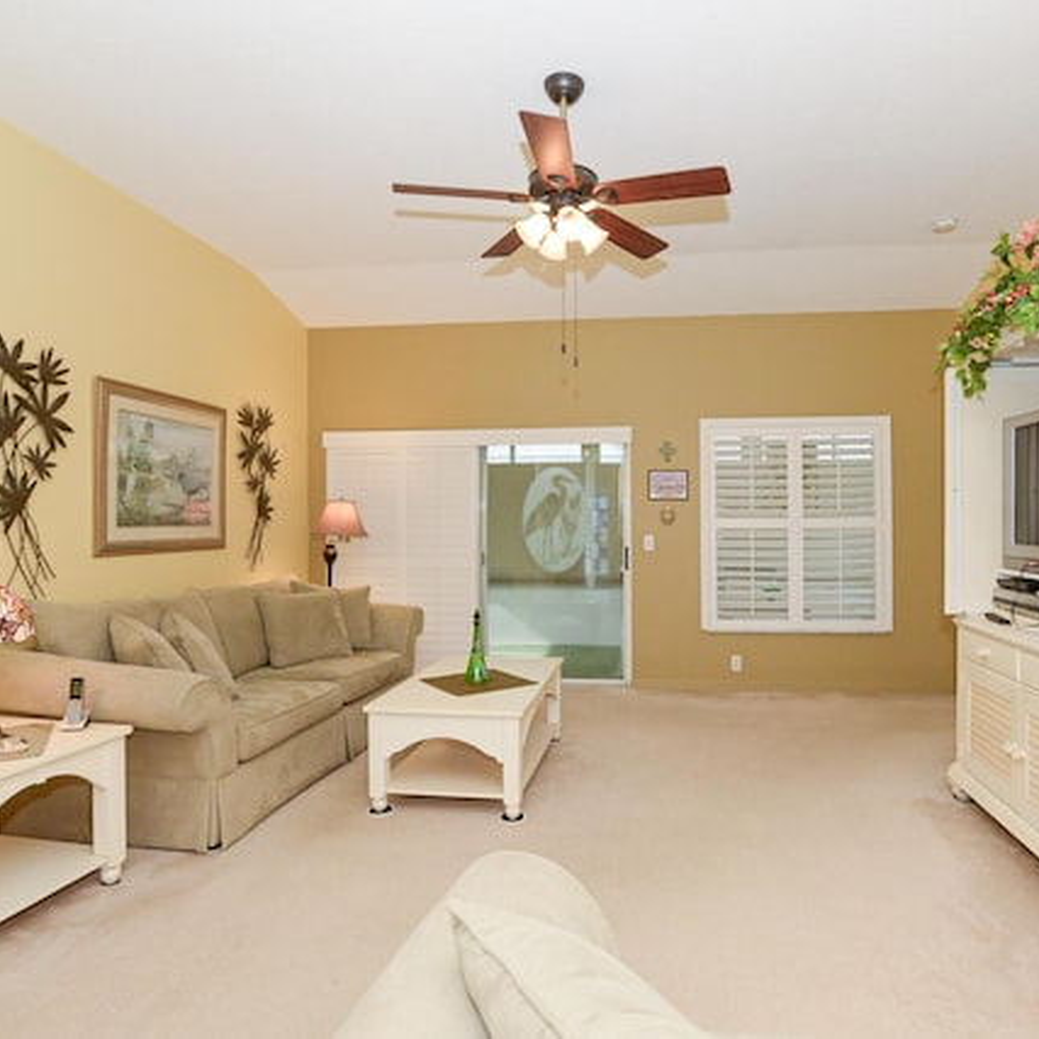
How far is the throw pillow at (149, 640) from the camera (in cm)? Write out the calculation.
Edge pixels: (112, 653), (188, 663)
True span: about 30.7 cm
Span in pixels = sqrt((188 - 112)^2 + (663 - 653)^2) = 77 px
Focal length: about 750 px
Distance = focal length * true span / span in pixels = 750 * 30.7 / 77 = 299.0 cm
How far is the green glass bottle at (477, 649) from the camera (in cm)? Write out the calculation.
Edge pixels: (480, 611), (469, 685)
True span: about 36.2 cm
Span in pixels = sqrt((480 - 469)^2 + (685 - 611)^2) = 75 px
Distance = focal length * true span / span in pixels = 750 * 36.2 / 75 = 362.0 cm
